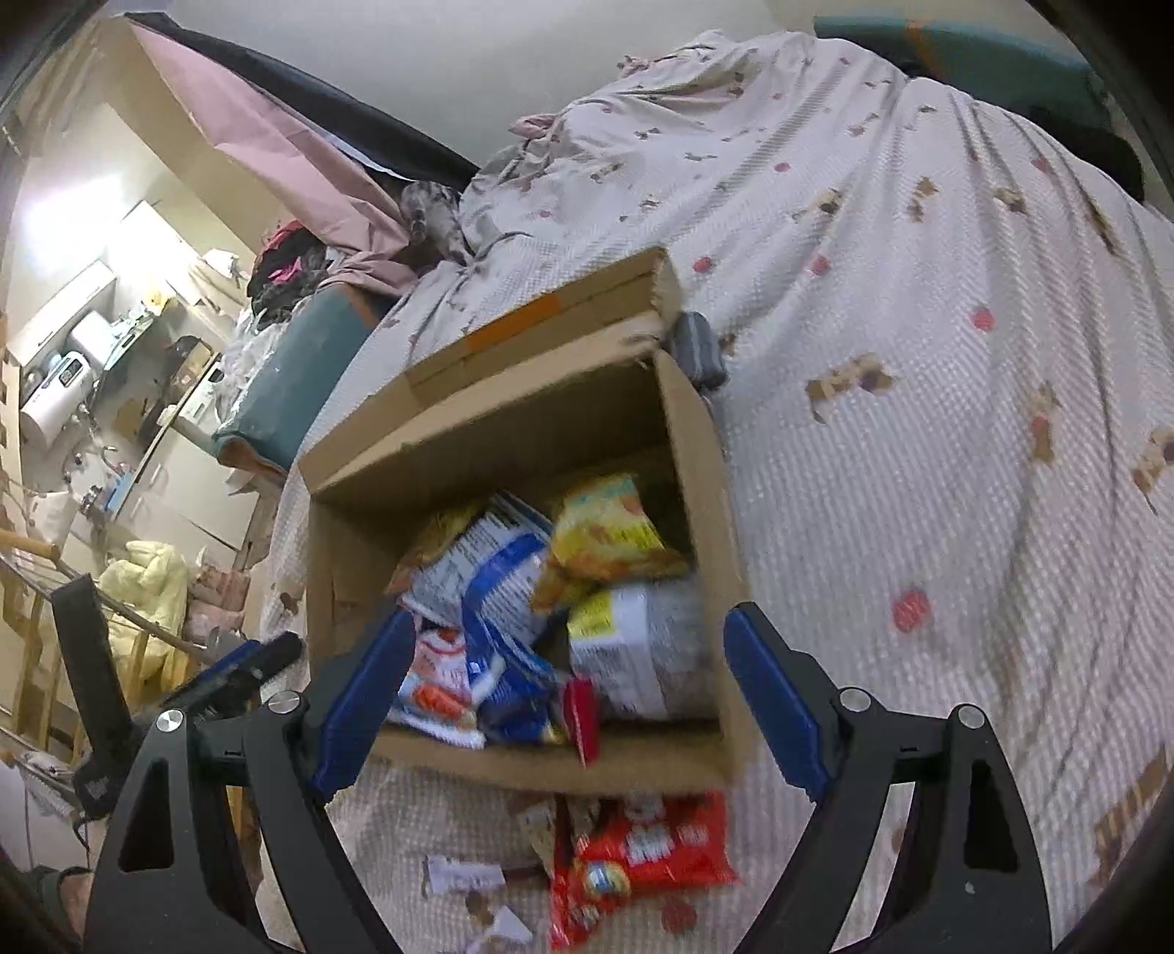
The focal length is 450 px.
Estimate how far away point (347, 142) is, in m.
0.860
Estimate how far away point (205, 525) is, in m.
1.931
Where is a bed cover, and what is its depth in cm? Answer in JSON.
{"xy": [954, 441], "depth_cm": 19.8}
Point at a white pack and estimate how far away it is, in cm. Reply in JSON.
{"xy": [646, 646], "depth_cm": 20.3}
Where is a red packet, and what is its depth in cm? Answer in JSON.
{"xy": [646, 845], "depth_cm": 14.5}
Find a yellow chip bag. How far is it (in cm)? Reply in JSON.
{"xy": [610, 536], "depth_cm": 21.4}
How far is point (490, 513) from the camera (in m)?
0.296
